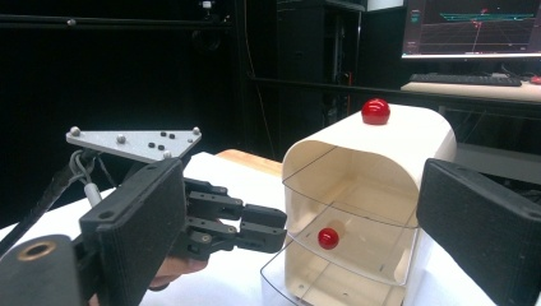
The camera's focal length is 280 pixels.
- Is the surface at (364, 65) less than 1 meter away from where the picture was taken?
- no
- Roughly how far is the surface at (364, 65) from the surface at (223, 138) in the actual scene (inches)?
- roughly 45 inches
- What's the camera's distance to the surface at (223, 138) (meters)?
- roughly 1.71 meters
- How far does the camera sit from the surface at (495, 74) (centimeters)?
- roughly 132 centimeters
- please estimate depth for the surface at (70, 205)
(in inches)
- roughly 21 inches
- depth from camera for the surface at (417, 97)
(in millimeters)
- roughly 1076 millimeters
